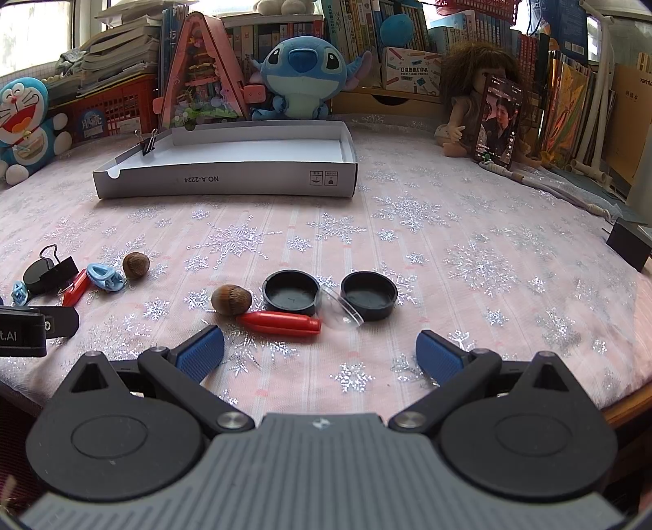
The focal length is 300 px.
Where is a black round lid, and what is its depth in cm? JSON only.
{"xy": [288, 291], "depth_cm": 18.0}
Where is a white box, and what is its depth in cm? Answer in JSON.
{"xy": [306, 153], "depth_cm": 40.9}
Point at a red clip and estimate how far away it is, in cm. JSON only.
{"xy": [73, 293], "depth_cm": 15.7}
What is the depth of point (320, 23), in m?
0.47
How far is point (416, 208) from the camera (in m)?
0.29
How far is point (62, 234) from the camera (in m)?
0.23
